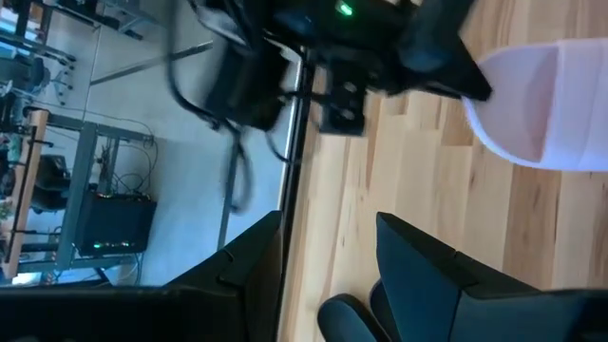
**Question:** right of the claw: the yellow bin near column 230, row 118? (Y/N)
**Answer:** Not in this picture.

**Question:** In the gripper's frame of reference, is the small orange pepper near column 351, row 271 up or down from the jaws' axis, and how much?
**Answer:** Not in this picture.

